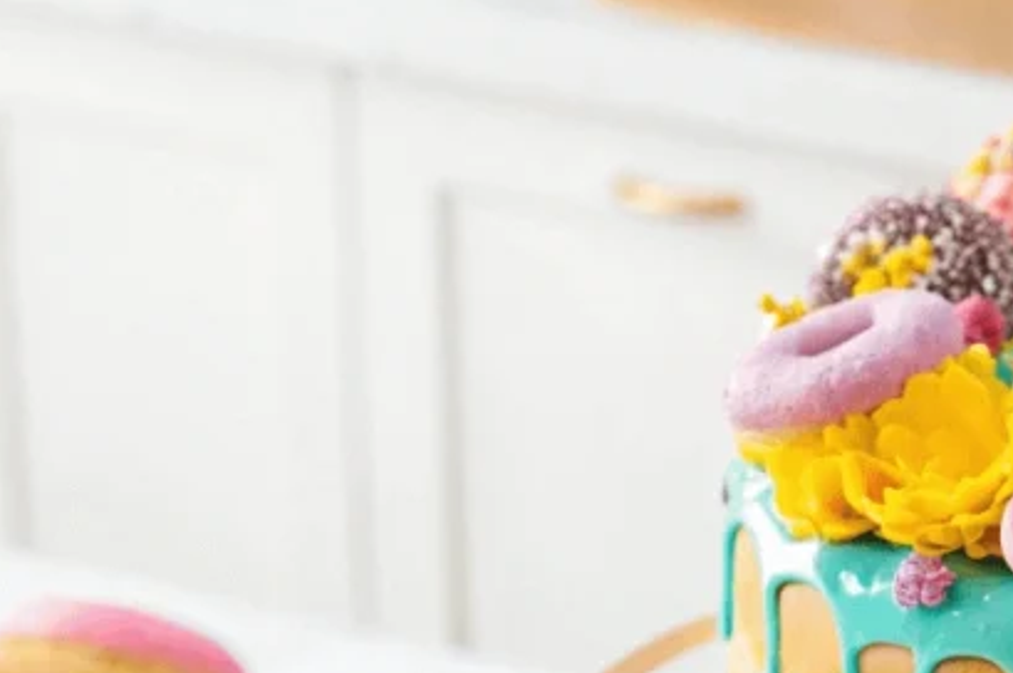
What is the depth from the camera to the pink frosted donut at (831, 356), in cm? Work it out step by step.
Opposite edges: (727, 398), (963, 319)
Actual size across the line of sight ≈ 4.9 cm
Apparent size = √((963 − 727)² + (398 − 319)²) = 249 px
Focal length ≈ 6370 px
Distance from the camera = focal length × actual size / apparent size = 6370 × 4.9 / 249 = 125.4 cm
